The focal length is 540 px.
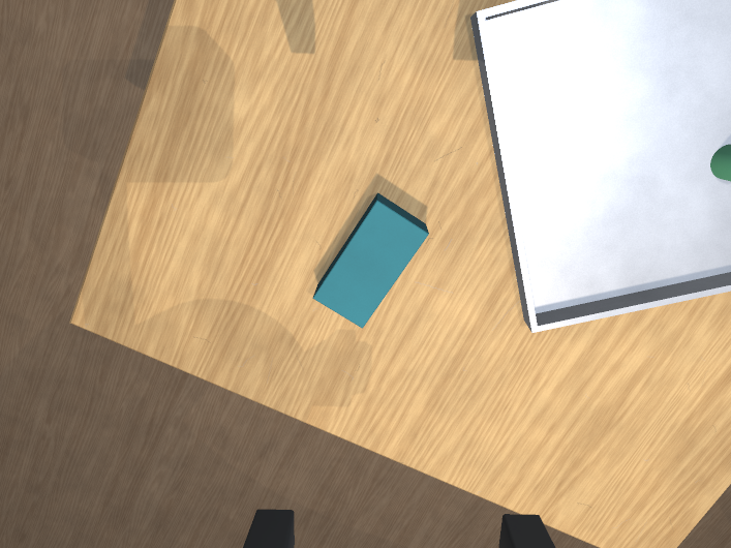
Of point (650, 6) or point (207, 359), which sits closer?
point (650, 6)

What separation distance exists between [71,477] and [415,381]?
1229 mm

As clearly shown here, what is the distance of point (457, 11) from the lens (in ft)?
1.05

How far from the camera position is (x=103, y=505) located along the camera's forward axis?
1.31 meters

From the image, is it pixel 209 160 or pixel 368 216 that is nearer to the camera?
pixel 368 216

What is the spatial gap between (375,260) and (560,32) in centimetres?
17.2

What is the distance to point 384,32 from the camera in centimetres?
32.4

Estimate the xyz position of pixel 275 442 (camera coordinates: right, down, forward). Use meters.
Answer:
(-0.206, 0.385, 1.242)

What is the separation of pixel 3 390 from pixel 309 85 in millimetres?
1243

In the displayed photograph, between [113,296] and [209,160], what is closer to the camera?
[209,160]

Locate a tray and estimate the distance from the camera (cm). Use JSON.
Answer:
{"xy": [614, 149], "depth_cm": 33.6}

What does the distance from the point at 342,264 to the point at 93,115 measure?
90.5cm

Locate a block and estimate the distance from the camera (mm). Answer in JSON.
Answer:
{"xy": [370, 261], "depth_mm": 337}

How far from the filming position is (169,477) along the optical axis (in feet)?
4.21

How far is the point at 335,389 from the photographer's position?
0.40 m

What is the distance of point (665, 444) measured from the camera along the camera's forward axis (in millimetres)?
403

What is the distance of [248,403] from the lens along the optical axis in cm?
121.3

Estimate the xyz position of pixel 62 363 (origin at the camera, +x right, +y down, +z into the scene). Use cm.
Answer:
(-66.8, 19.7, 119.8)

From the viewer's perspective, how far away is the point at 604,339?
1.244 feet
